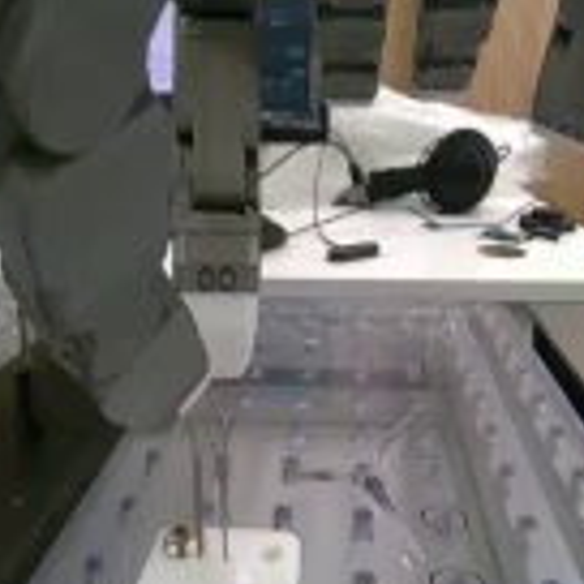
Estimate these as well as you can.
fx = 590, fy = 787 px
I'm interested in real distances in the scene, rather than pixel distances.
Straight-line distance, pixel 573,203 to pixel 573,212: 1 inch.
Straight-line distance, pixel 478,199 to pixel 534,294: 12 inches.
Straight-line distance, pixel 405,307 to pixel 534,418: 5 inches.
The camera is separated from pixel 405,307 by 14 inches.
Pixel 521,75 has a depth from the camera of 92 inches.
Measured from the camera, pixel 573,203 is 95 inches away.
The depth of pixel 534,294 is 25 inches.
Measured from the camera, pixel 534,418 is 9 inches away.
